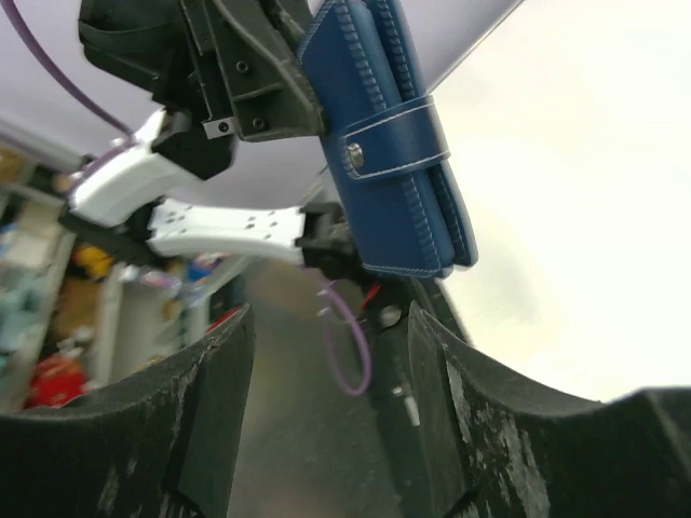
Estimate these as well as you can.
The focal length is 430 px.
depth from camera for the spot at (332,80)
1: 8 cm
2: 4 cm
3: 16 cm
3
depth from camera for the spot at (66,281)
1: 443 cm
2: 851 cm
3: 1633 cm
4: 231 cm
4
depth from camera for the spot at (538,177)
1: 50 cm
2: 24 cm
1
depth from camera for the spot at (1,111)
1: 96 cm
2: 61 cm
2
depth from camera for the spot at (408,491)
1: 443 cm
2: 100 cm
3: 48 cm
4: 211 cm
3
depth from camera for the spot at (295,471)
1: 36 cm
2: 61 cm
2
